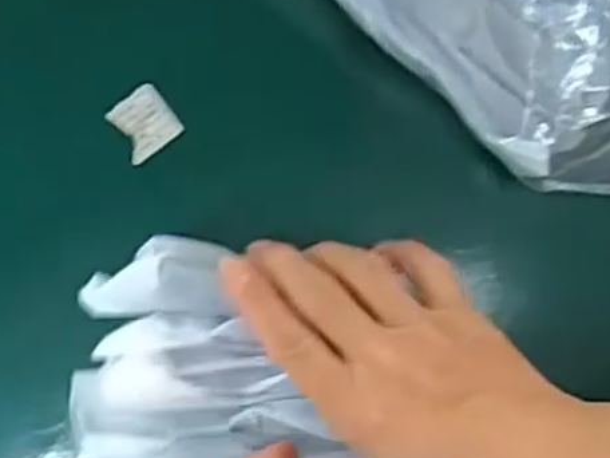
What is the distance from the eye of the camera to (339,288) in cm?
34.1

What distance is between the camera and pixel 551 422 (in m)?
0.29

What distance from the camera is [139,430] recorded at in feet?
1.10

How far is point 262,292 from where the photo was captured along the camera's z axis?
33.8cm

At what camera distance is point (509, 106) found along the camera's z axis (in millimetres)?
358

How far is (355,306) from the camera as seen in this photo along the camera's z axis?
0.34 meters

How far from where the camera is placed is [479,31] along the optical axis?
13.93 inches

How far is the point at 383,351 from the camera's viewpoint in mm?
324

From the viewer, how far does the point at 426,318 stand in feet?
1.09

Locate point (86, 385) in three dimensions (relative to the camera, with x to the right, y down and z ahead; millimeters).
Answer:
(-94, 66, 335)

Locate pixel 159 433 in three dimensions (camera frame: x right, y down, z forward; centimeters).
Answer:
(-6.2, 8.6, 33.6)

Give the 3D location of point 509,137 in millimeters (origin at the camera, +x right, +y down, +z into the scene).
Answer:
(80, -37, 361)
